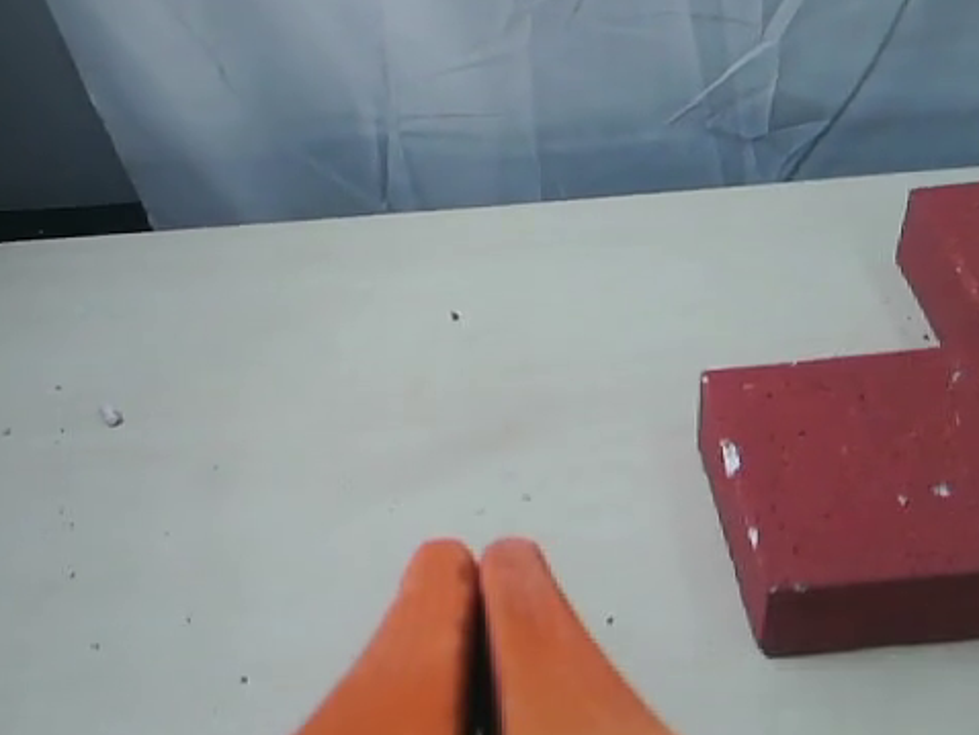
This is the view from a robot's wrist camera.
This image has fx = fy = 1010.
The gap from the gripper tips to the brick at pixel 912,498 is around 0.329 m.
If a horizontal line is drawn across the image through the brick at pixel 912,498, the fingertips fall below it.
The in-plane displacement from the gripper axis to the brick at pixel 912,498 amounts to 0.173 m to the right and 0.122 m down.
